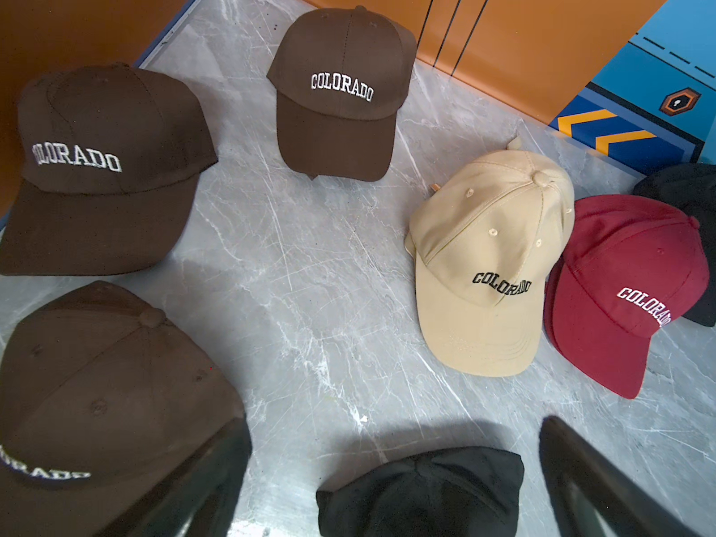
What's the along-axis gap between the gripper tips and the brown cap at x=339, y=75? No need to be exact. Tell me briefly. -> Looks like 0.35 m.
What's the along-axis gap between the gripper tips and the beige cap at x=491, y=230? No need to be exact. Tell me briefly. -> Looks like 0.23 m.
What's the lateral misalignment of the brown cap at x=339, y=75 relative to the jaws? No need to be exact. Tell me briefly. -> 0.07 m left.
